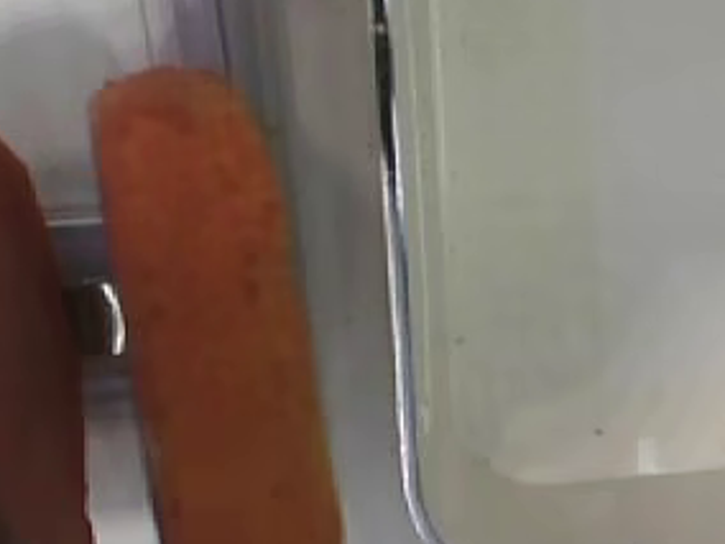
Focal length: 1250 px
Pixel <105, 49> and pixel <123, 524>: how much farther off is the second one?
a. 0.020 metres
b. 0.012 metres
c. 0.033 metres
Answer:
c
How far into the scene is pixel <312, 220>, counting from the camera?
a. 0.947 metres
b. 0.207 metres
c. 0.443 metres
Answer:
b
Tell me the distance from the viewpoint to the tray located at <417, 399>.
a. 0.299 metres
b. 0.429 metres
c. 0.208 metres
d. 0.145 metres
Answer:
c
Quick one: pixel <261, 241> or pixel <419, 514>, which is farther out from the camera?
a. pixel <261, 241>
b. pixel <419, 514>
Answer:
b
